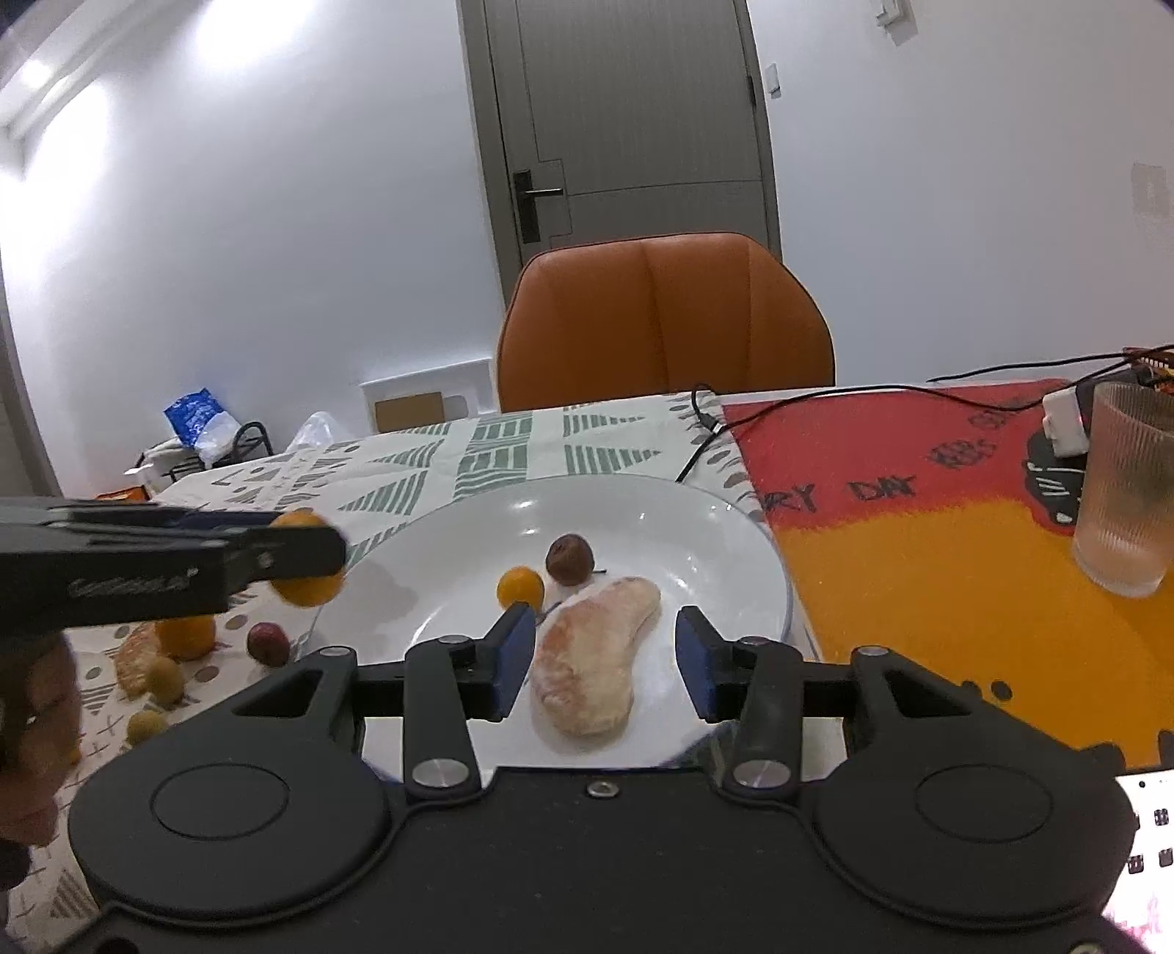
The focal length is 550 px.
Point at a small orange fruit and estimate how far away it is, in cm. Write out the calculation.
Pixel: (519, 584)
Edge pixels: (496, 585), (544, 591)
Size in the image = √((544 - 496)² + (591 - 585)²) = 48 px
True size ≈ 2.2 cm
Depth = focal length · true size / size in the image = 550 · 2.2 / 48 = 25.2 cm
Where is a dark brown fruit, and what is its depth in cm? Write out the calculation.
Pixel: (569, 558)
Edge pixels: (560, 582), (582, 538)
Size in the image = √((582 - 560)² + (582 - 538)²) = 49 px
True size ≈ 2.5 cm
Depth = focal length · true size / size in the image = 550 · 2.5 / 49 = 28.1 cm
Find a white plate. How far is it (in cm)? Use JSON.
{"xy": [430, 581], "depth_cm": 27.0}
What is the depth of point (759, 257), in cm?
73.4
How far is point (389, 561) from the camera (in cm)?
26.5
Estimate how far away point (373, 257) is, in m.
1.532
